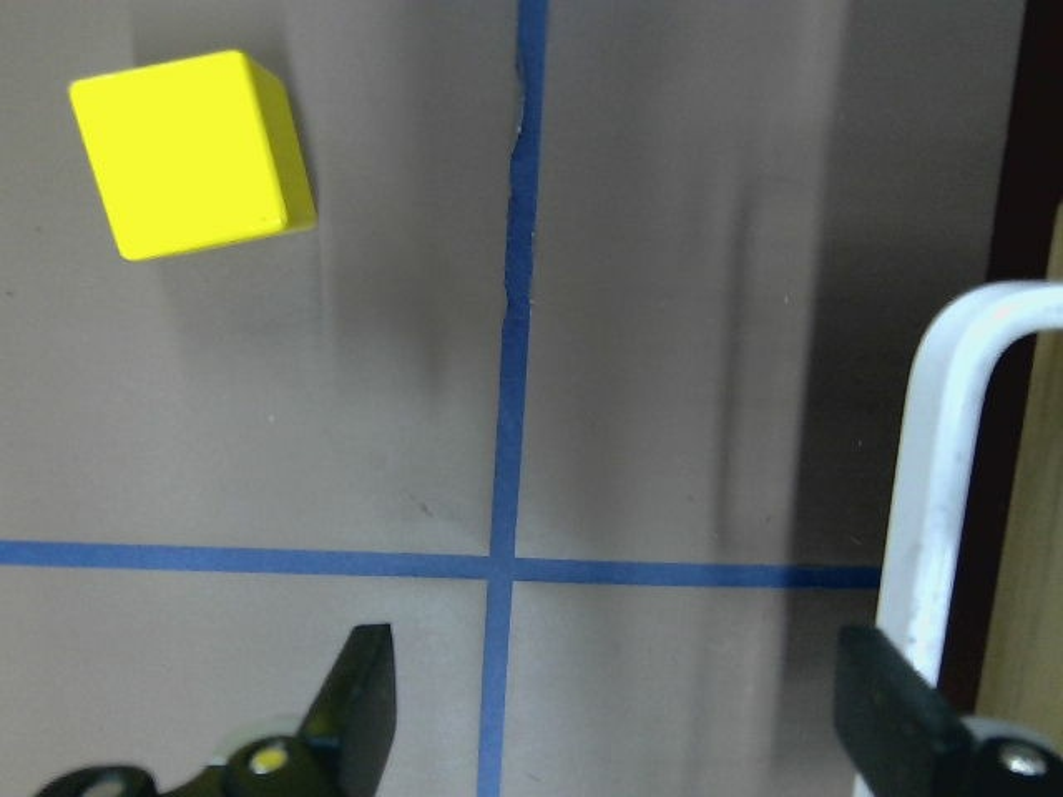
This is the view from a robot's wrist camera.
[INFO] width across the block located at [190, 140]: 2.4 inches
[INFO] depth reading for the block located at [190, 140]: 8.4 inches
